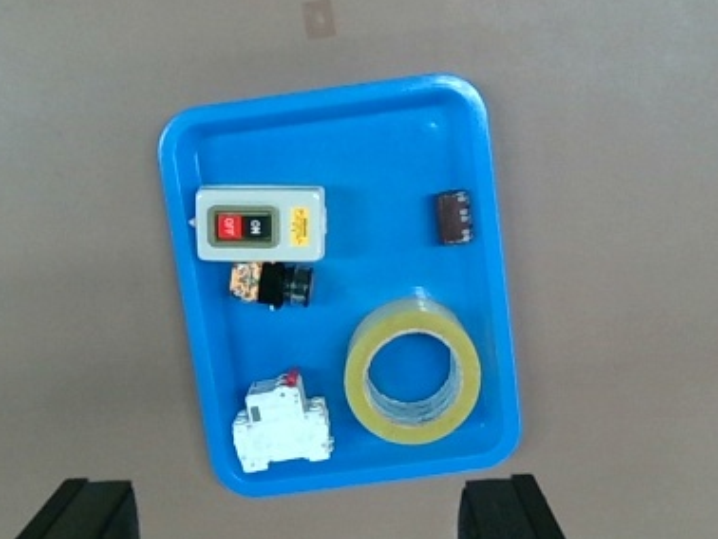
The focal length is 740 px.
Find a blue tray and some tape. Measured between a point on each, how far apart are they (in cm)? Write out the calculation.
Blue tray: pixel (388, 145), depth ~ 61.3 cm
Tape: pixel (418, 422), depth ~ 60.7 cm
Offset across the image ~ 23.1 cm
Depth offset = 61.3 - 60.7 = 0.6 cm
Distance = sqrt(offset across the image**2 + depth offset**2) = sqrt(23.1**2 + 0.6**2) = 23.1 cm
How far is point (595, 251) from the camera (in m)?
0.626
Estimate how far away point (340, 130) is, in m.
0.611
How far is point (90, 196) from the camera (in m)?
0.622
